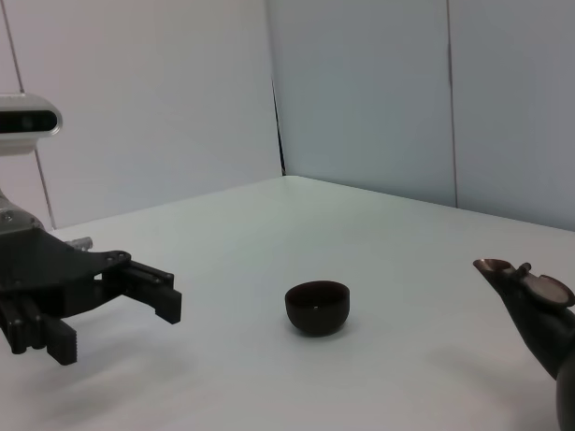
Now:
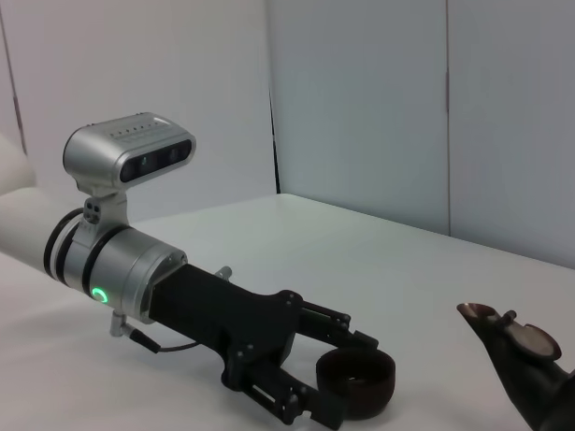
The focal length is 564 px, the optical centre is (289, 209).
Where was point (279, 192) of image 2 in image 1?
[284, 174]
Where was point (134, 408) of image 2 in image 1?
[162, 379]
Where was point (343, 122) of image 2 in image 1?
[345, 102]
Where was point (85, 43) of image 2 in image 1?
[87, 35]
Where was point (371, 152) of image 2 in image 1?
[375, 130]
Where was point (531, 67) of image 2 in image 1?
[530, 35]
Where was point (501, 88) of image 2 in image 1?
[501, 58]
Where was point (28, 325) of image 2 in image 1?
hidden
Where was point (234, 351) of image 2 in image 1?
moved
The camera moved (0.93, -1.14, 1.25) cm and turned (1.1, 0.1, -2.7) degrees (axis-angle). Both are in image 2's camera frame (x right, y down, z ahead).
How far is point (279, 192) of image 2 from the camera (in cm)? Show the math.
In image 1: (284, 174)
Lens distortion: small
Without the rotation = (284, 174) rotated by (-1.1, -0.1, 2.7) degrees = (284, 185)
Shift in y = 185 - 192 = -7 px, too small to triangulate
Depth ≈ 101.9 cm
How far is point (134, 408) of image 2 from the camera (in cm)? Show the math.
In image 1: (162, 379)
Lens distortion: small
Without the rotation = (162, 379) rotated by (-1.1, -0.1, 2.7) degrees = (152, 385)
Shift in y = 385 - 408 = -23 px
Pixels from centre = 385 - 209 = 176 px
Depth = (focal length * move down - pixels from centre * move ahead) / shift = (564 * (-1.14) - 176 * 1.25) / (-23) = (-642.96 - 220) / (-23) = -862.96 / (-23) = 37.5 cm
